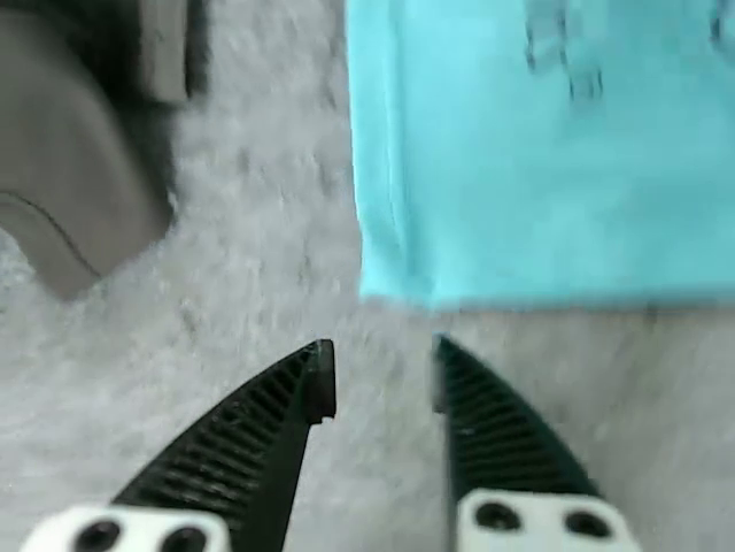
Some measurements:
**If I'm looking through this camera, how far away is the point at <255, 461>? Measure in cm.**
8.9

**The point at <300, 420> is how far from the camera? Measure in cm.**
11.2

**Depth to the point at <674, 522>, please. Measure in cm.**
22.1

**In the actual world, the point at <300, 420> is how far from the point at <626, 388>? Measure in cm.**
15.4

